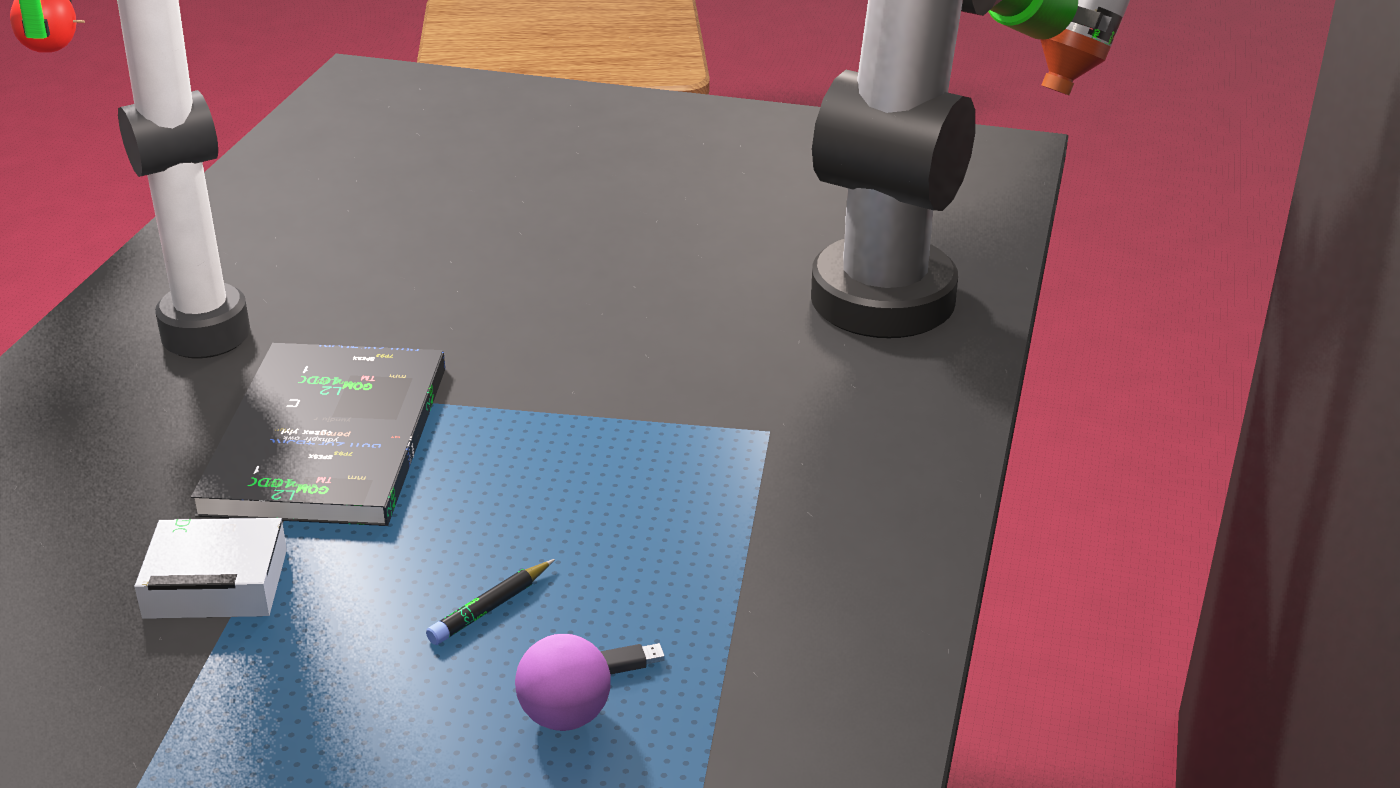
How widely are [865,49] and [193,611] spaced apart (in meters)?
0.643

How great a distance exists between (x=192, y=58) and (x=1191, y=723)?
8.896 feet

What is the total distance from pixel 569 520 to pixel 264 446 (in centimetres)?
23.3

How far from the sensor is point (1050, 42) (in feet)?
5.567

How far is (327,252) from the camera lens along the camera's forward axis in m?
1.504

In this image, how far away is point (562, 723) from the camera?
3.273 ft

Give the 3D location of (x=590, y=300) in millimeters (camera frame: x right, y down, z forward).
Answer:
(-92, -79, 1437)

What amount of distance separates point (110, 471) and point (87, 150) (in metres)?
2.335

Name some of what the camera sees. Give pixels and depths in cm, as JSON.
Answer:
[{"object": "marker", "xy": [484, 603], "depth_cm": 110.1}, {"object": "bottle", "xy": [1080, 46], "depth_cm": 168.2}]

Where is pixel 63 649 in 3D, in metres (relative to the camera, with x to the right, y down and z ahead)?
(-0.403, 0.162, 1.081)

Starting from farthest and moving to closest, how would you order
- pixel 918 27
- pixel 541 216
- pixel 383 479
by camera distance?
pixel 541 216
pixel 918 27
pixel 383 479

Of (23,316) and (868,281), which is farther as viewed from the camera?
(23,316)

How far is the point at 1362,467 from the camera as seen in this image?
3.551 feet

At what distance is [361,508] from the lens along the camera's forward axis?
1180 mm

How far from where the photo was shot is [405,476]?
1.230m

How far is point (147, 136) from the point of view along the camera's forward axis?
1253mm

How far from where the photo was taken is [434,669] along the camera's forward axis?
1066 millimetres

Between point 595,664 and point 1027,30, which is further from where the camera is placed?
point 1027,30
